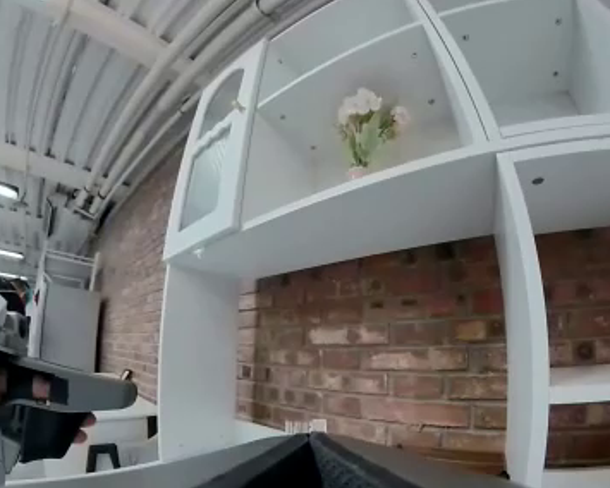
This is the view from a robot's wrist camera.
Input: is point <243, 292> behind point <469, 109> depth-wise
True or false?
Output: True.
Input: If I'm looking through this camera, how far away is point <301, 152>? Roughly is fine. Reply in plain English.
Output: The camera is separated from point <301, 152> by 0.74 m.
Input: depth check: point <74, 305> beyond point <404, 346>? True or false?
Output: True.
